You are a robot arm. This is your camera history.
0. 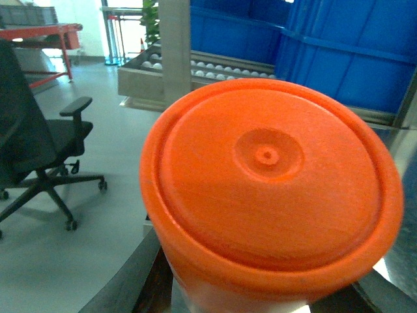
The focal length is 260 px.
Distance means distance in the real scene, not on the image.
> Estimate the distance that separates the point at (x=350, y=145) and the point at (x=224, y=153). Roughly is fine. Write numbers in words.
Three centimetres
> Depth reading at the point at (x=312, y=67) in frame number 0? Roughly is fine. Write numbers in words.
Seventy-one centimetres
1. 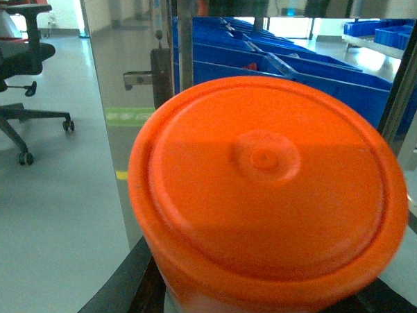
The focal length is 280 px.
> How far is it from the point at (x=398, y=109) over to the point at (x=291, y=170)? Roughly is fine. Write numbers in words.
Eighty-one centimetres
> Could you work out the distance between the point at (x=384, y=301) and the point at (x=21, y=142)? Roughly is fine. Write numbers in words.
One hundred forty-two centimetres
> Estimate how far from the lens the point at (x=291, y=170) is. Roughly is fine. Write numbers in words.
Six centimetres
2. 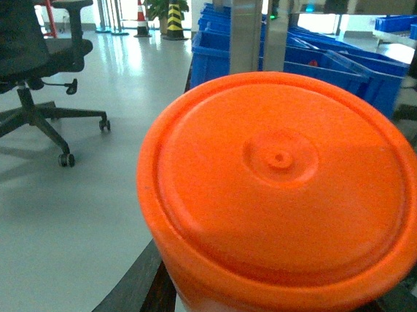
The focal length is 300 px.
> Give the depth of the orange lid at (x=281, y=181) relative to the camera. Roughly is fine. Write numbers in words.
Six centimetres
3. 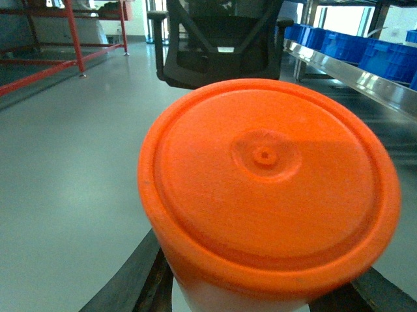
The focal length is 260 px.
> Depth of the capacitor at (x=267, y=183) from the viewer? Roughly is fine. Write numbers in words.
Six centimetres
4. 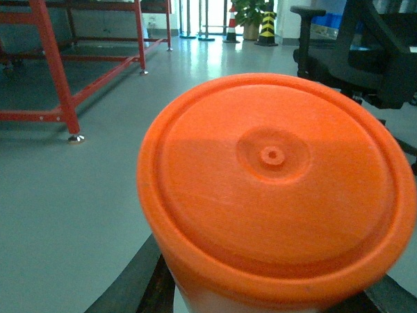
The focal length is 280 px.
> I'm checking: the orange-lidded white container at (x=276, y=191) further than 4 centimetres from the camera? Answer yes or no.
Yes
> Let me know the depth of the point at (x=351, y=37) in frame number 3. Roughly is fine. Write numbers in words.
One hundred fifty-four centimetres
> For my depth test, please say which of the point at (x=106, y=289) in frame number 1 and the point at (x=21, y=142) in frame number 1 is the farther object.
The point at (x=21, y=142) in frame number 1
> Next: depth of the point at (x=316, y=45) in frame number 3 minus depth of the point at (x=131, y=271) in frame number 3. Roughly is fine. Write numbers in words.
One hundred eighty-nine centimetres
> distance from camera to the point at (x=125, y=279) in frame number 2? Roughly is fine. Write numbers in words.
Seven centimetres
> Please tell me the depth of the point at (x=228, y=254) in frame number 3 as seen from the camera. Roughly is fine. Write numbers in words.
Six centimetres
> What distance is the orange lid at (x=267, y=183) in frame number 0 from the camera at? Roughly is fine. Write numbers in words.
Six centimetres
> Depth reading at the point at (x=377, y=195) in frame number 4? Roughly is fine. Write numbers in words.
Six centimetres
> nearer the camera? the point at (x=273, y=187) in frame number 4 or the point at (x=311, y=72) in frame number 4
The point at (x=273, y=187) in frame number 4
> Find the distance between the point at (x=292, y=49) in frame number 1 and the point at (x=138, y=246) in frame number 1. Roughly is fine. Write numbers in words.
One hundred fifty-nine centimetres
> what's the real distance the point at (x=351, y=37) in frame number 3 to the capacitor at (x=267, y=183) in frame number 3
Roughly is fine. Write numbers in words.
One hundred eighty-four centimetres
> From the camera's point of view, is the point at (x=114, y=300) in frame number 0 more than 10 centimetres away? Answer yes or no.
No
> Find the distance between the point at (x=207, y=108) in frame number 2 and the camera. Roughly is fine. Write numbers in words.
Six centimetres
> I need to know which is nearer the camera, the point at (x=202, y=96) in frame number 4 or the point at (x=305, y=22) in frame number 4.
The point at (x=202, y=96) in frame number 4
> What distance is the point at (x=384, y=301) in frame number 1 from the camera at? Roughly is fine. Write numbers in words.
Six centimetres
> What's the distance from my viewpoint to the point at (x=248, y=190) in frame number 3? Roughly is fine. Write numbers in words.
Six centimetres
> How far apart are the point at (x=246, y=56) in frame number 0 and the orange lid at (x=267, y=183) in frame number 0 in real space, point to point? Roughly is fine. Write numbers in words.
One hundred eighteen centimetres
